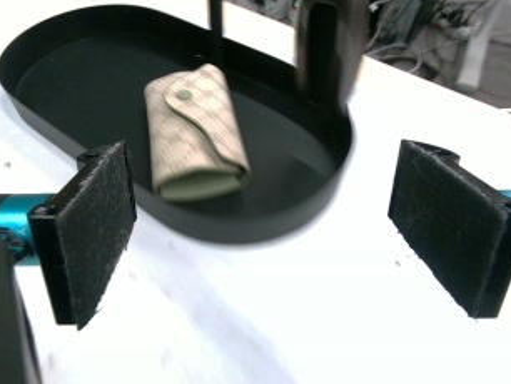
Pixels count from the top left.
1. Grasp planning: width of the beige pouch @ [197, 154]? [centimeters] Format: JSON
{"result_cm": 5.8}
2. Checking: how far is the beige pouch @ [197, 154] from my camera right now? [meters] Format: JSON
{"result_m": 0.223}
